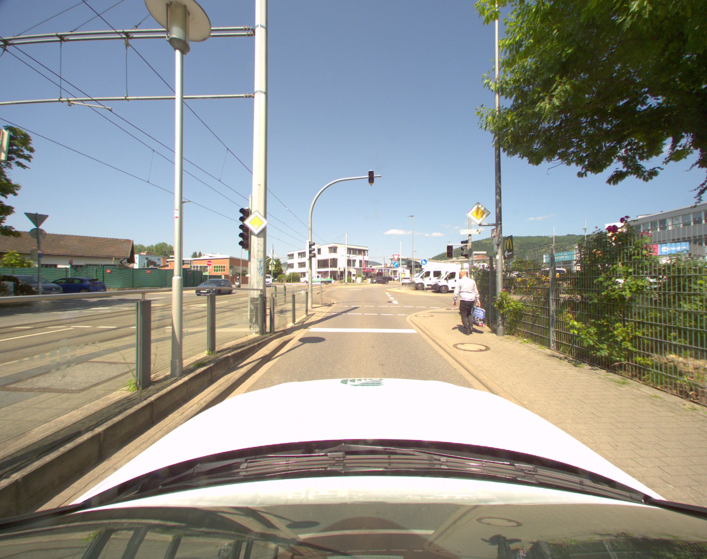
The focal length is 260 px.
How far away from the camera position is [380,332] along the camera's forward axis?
739 centimetres

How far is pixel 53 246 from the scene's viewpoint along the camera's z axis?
34.5m

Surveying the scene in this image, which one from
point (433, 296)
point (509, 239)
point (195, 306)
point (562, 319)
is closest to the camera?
point (562, 319)

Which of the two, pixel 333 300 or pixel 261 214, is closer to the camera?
pixel 261 214

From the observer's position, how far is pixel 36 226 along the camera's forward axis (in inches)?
556

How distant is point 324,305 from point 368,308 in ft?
8.39

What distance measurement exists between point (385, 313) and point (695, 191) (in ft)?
29.2

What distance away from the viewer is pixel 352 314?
36.2ft

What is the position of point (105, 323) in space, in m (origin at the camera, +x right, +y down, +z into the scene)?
(-7.21, 1.29, 7.53)

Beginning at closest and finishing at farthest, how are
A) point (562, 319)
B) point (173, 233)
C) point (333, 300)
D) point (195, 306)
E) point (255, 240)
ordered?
1. point (173, 233)
2. point (562, 319)
3. point (255, 240)
4. point (195, 306)
5. point (333, 300)

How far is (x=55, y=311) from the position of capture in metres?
11.9

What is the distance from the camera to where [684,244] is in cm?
302

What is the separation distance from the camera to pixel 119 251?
125 ft

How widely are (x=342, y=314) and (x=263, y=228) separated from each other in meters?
5.70

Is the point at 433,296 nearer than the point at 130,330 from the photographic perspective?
No

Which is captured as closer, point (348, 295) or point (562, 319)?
point (562, 319)

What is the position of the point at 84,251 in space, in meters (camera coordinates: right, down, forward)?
(-36.46, -3.48, 35.24)

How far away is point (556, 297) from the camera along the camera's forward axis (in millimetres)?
5907

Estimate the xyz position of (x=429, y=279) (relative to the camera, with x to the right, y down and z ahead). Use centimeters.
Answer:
(741, 11, 2768)

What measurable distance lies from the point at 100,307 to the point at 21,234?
483 centimetres

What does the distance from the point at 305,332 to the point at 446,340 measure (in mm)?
3683

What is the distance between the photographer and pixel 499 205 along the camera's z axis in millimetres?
6648

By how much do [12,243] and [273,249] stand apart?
32.0 meters
